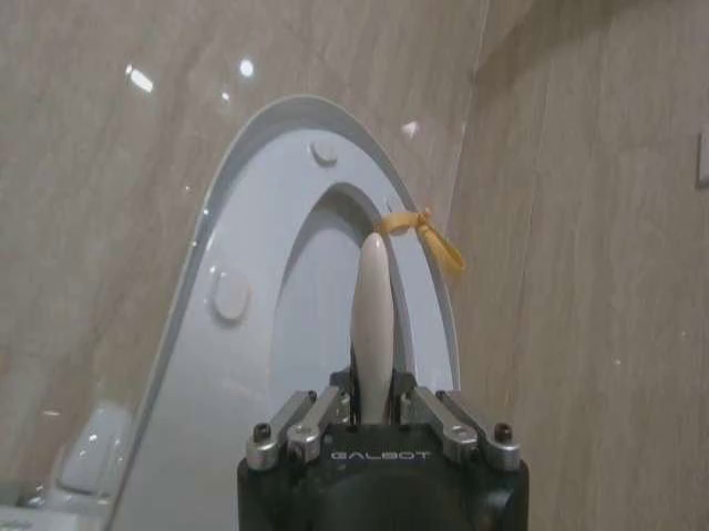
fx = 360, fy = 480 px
[INFO] measured depth of the lid located at (254, 289): 335 millimeters.
[INFO] distance from camera to pixel (614, 229): 691 millimeters.
